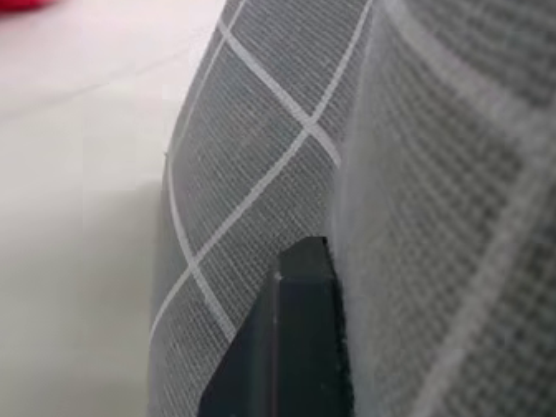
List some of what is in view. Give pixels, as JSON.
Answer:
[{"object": "plaid fabric", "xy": [510, 118]}]

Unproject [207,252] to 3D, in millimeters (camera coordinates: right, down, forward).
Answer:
(-12, 8, 114)

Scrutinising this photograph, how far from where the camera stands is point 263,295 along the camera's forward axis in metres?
0.072

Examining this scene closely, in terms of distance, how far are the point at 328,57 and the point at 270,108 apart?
14 millimetres

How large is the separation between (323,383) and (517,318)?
19 millimetres

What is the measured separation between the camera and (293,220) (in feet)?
0.329

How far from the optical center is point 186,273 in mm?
117

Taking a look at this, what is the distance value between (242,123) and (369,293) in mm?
61

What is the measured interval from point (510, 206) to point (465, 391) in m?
0.017

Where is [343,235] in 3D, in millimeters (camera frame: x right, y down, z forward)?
(7, 3, 75)

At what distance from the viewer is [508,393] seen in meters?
0.055

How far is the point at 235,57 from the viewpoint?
0.412 ft

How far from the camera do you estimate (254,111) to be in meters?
0.116

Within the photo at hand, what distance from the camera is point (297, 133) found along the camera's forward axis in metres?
0.107

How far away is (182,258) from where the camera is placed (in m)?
0.120
